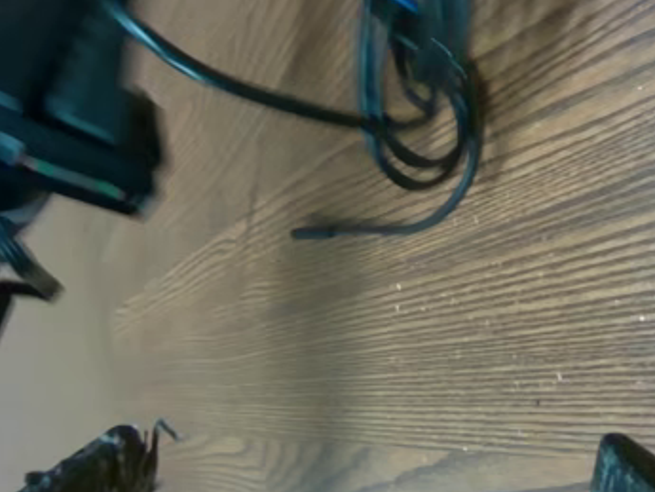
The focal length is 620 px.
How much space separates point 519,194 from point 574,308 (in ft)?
0.155

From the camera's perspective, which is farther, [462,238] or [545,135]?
[462,238]

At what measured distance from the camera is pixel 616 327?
19.7 cm

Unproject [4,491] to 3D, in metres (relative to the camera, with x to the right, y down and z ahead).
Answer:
(-0.407, 0.311, 0.822)

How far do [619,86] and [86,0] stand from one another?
16.0 centimetres

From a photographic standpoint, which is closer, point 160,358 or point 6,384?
point 160,358

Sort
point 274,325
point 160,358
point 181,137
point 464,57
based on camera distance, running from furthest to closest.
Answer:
1. point 160,358
2. point 181,137
3. point 274,325
4. point 464,57

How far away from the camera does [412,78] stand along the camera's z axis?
27.5 centimetres

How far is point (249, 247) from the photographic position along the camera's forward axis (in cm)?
45.0

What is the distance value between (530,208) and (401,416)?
0.137 metres

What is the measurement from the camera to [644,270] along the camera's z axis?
0.187m

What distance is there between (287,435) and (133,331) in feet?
1.358

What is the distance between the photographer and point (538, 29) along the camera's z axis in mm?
214

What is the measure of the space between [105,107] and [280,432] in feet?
0.997

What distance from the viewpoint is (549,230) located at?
0.715 feet

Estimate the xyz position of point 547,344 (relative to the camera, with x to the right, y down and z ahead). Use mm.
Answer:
(82, 37, 223)

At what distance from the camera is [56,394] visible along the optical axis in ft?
2.915

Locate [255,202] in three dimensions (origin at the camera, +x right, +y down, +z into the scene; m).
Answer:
(-0.049, -0.031, 0.436)

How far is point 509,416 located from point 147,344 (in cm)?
56.4

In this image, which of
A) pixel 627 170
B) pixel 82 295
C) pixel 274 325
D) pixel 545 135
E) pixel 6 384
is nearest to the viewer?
pixel 627 170

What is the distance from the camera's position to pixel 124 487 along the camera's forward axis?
0.090 m

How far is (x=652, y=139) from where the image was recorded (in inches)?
7.11

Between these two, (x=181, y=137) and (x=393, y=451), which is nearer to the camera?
(x=393, y=451)
